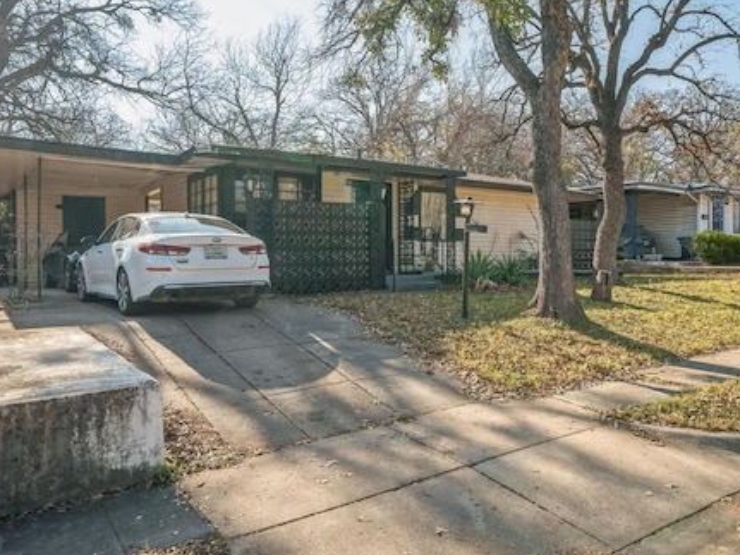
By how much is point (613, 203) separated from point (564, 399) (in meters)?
8.54

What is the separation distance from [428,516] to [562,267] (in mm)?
5668

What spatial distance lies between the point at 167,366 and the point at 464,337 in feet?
11.3

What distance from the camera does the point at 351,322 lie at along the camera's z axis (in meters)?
7.86

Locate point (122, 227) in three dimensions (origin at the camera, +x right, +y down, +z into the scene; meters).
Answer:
(-3.61, -0.75, 8.48)

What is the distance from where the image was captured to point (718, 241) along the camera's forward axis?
17152 mm

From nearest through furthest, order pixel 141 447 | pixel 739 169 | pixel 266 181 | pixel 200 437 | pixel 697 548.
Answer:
pixel 697 548, pixel 141 447, pixel 200 437, pixel 266 181, pixel 739 169

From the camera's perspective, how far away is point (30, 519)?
317cm

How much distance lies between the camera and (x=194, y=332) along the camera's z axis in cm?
692

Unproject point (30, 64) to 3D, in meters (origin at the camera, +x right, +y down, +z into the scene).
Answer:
(-11.17, -7.08, 19.16)

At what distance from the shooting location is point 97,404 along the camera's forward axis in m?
3.40

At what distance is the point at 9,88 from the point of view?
18.8 m

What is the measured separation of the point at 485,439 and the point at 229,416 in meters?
2.04

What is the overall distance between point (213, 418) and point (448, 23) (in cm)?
727

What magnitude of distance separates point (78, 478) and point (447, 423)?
8.35ft

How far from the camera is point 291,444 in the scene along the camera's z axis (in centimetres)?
413

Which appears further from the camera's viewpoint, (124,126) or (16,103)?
(124,126)

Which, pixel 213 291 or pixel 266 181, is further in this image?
pixel 266 181

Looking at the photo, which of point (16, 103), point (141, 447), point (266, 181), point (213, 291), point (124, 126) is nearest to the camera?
point (141, 447)

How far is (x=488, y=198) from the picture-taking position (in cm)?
1651

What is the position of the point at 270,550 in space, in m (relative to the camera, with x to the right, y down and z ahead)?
(-0.48, 1.34, 2.81)

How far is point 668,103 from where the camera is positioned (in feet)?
68.0

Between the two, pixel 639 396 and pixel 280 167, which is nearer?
pixel 639 396
